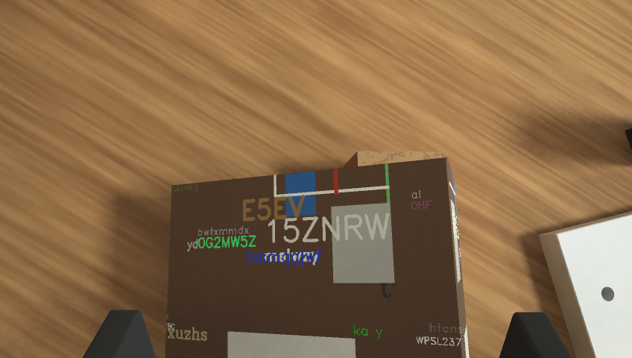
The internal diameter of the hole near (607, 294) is 7 millimetres.
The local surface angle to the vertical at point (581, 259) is 90 deg.
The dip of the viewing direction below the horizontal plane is 77 deg.
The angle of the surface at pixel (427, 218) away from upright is 61 deg.
